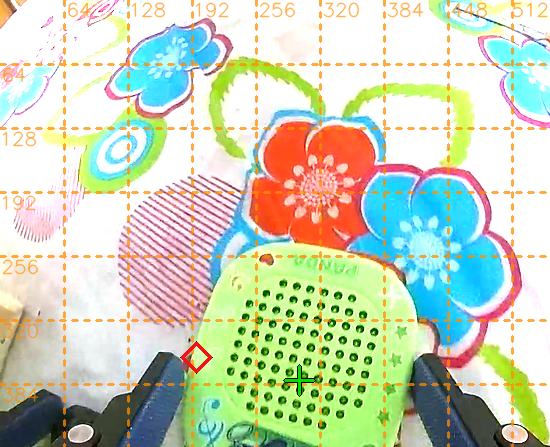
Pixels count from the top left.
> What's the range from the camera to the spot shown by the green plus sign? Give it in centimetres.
10.9
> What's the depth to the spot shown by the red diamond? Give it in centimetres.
11.9
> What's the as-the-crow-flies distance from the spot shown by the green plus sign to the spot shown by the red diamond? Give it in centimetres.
3.6
